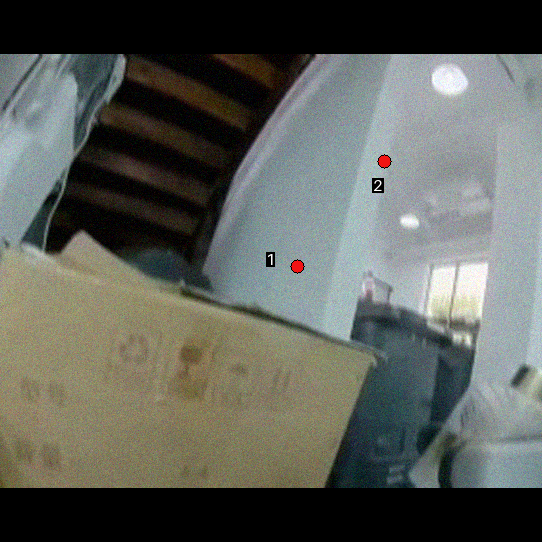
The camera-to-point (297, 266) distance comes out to 946 millimeters.
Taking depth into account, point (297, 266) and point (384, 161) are 434 millimeters apart.
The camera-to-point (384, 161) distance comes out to 891 millimeters.
